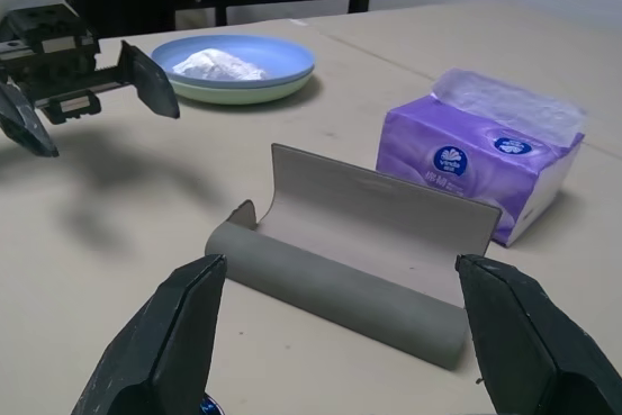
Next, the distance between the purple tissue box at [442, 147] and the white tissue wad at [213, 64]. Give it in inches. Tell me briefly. About 10.6 in apart.
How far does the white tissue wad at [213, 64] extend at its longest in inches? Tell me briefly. Around 3.2 in, longest side.
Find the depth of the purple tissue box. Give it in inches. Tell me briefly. Maybe 12.5 in.
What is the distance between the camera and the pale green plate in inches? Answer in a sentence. The pale green plate sits about 18.2 in away.
